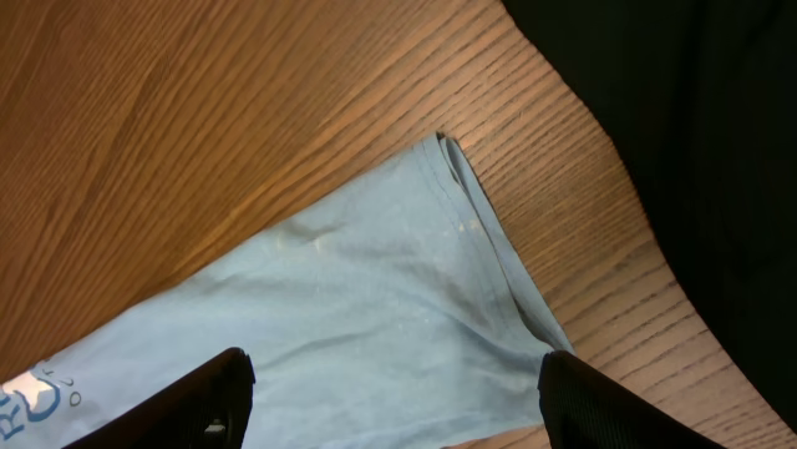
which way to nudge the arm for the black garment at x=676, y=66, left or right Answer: right
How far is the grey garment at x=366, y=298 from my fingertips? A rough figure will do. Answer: 0.17 m
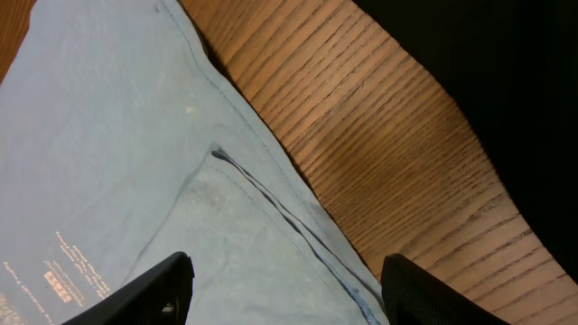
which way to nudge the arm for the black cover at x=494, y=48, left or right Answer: right
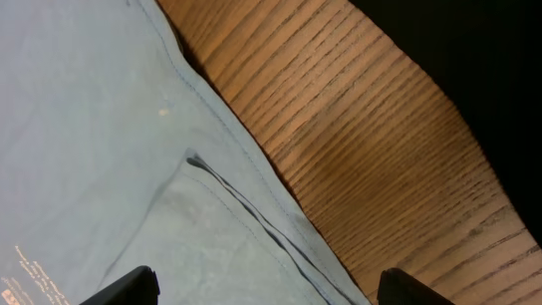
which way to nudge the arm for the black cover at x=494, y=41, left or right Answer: right
